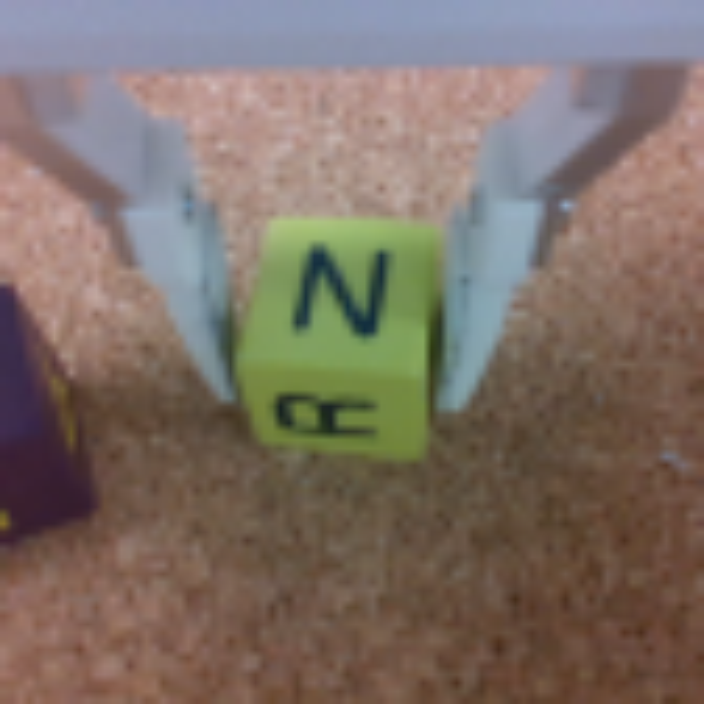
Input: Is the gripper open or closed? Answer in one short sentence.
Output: The gripper is open.
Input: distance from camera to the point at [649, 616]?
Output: Approximately 16.0 centimetres.
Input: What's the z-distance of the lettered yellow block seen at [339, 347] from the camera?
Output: Approximately 15.9 centimetres.
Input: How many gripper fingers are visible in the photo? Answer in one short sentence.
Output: Two gripper fingers are visible.
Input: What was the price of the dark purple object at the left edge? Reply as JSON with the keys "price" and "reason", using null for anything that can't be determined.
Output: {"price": null, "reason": "The photo doesn't show what the object cost, so I can't tell."}
